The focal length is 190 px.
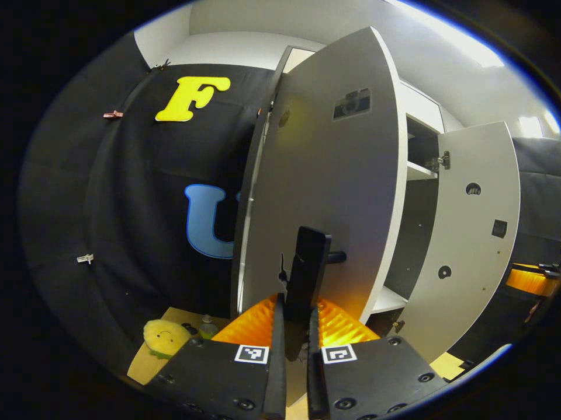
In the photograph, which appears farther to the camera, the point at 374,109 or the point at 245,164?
the point at 245,164

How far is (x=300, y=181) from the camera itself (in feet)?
0.666

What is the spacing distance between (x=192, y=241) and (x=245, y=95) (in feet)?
2.386

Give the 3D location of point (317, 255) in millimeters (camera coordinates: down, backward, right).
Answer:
(32, -108, 22)

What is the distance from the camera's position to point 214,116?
64.6 cm

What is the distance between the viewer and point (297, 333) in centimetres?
10.6

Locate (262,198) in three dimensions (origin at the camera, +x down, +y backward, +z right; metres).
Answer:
(-0.020, -0.287, -0.028)

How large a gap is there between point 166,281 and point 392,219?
87.9cm

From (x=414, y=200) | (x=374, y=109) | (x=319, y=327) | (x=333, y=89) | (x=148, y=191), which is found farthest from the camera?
(x=148, y=191)

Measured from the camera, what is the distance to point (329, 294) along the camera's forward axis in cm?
14.0

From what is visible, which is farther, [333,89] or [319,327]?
[333,89]

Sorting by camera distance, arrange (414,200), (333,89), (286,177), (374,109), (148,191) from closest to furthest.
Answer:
(374,109), (333,89), (286,177), (414,200), (148,191)

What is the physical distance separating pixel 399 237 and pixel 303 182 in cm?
54.6

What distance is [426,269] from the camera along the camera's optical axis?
375 millimetres

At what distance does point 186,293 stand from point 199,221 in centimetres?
38.2

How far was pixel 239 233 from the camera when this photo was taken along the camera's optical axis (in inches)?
12.53

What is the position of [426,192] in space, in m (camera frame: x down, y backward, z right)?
(-0.062, -0.442, 0.442)

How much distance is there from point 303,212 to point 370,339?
14.6 cm

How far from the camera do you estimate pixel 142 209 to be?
620 mm

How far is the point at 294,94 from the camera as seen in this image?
0.821 ft

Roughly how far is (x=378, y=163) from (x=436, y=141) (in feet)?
1.694

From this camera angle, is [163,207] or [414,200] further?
[163,207]

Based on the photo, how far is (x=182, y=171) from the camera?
2.112 feet
